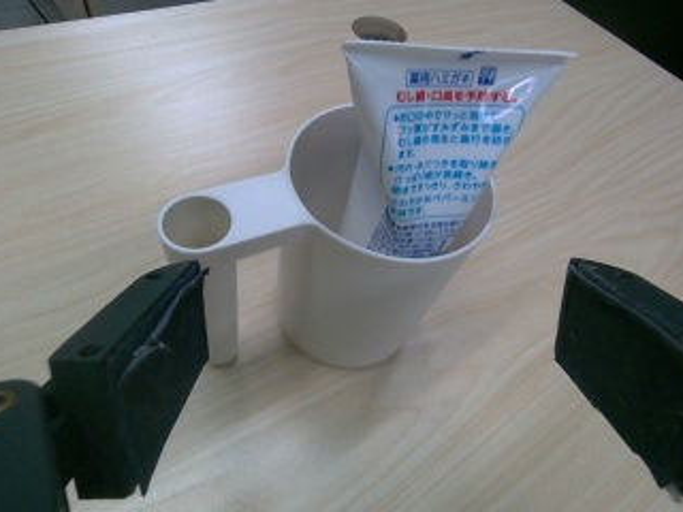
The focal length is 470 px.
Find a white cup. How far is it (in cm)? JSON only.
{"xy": [357, 293], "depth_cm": 16.0}
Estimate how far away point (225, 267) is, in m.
0.142
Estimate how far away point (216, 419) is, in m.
0.198
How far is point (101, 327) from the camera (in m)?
0.070
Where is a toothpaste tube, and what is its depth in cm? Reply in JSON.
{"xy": [445, 99], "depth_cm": 12.2}
